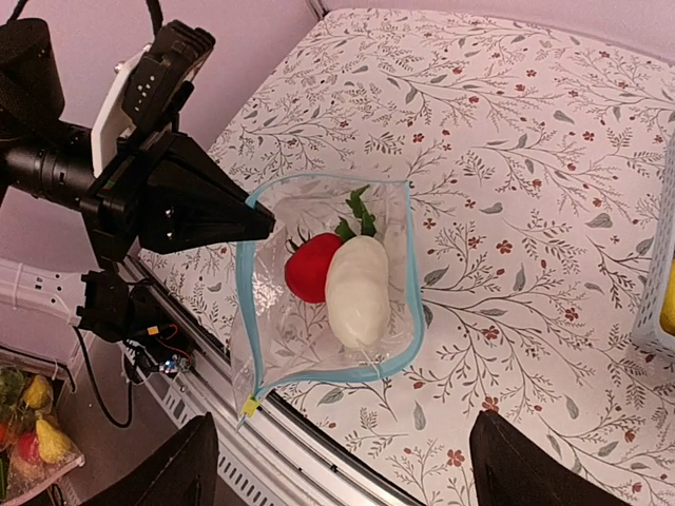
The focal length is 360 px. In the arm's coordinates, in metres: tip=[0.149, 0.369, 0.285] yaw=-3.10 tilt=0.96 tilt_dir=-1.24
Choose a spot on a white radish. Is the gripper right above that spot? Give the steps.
White radish: at (359, 290)
Spot straight below the gripper: (449, 416)
Offset right in the image: about -0.046 m
Offset up in the image: about 0.103 m
Image right, in the arm's axes = (cos(yaw), sin(yaw)) = (cos(-3.10), sin(-3.10)) = (-0.999, -0.042)
Image up, in the arm's axes = (-sin(yaw), cos(yaw)) = (0.042, -0.999)
Move = offset right * image right + offset up * image up = -0.046 * (-0.999, -0.042) + 0.103 * (0.042, -0.999) = (0.050, -0.101) m
Target = tip + move = (0.149, 0.369) + (0.050, -0.101) = (0.199, 0.268) m
Distance to move = sqrt(0.050^2 + (-0.101)^2) = 0.113 m
Lined up (within 0.02 m)? 0.113 >= 0.02, so no
